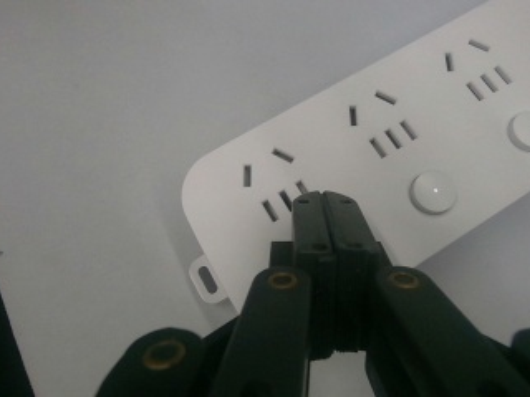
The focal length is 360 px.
Is the right half of the image free of the power strip? Answer: no
If a curtain were drawn across the photo starting from the left edge, would the power strip be hidden before the centre is? Answer: no
